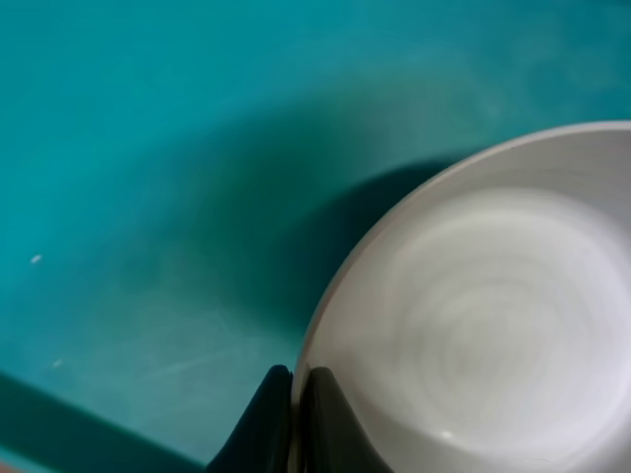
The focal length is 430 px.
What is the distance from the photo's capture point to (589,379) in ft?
0.41

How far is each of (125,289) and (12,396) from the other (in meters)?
0.05

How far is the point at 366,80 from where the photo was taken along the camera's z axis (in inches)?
4.59

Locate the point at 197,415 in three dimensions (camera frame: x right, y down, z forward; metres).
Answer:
(-0.037, 0.056, 0.131)

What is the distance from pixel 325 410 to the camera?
0.235 feet

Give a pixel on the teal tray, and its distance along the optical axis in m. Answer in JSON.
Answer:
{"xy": [79, 197], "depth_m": 0.120}

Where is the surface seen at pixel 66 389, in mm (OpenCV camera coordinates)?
(-78, 48, 129)

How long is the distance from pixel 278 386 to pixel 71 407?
0.09 meters

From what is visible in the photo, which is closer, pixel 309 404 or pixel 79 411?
pixel 309 404

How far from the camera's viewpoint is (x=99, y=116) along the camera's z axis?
0.12 m

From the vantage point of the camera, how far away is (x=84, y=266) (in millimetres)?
123

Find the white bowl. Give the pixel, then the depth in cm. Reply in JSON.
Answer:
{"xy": [512, 302], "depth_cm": 12.2}

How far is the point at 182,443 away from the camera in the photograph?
0.13m

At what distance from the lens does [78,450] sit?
0.12m

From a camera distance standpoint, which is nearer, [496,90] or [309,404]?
[309,404]

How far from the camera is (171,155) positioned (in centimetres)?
11.9

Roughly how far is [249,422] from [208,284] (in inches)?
2.46
